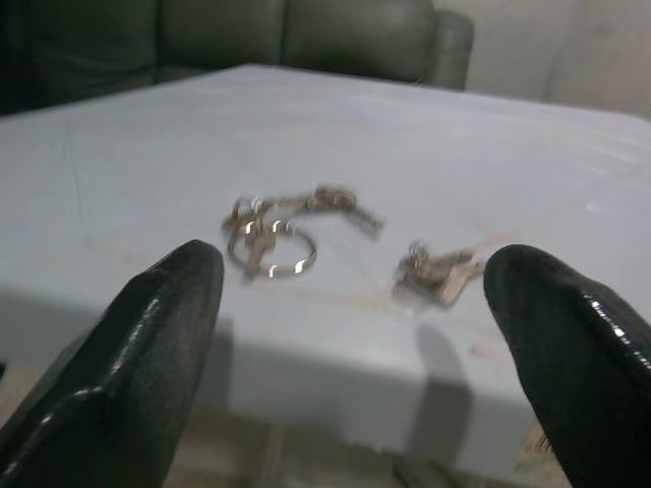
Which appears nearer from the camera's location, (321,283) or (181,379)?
(181,379)

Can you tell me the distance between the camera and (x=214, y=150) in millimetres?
305

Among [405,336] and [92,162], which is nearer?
[405,336]

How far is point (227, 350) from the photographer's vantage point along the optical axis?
0.136 metres

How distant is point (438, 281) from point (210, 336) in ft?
0.339

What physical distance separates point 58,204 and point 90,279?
7.0cm

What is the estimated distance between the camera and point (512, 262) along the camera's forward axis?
91 millimetres

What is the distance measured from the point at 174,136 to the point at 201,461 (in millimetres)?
746

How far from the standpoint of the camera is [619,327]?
0.215 ft

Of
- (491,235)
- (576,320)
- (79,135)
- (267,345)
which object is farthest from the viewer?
(79,135)

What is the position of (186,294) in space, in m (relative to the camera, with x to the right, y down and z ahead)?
(-0.026, 0.010, 0.076)

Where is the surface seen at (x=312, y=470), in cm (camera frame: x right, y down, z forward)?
(-2.6, 47.0, 83.5)

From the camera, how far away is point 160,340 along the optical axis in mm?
65

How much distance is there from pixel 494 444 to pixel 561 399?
65 mm

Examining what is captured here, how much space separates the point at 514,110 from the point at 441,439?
25.44 inches

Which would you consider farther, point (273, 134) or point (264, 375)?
point (273, 134)

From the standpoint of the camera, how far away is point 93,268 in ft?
0.512

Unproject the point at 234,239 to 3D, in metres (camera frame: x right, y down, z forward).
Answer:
(-0.041, 0.000, 0.184)

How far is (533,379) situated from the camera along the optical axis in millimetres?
83

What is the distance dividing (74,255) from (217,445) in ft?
2.742

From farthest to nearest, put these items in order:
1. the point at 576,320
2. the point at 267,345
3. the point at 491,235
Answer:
the point at 491,235 → the point at 267,345 → the point at 576,320

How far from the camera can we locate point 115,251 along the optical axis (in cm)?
16.7

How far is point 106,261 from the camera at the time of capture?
16.1 cm
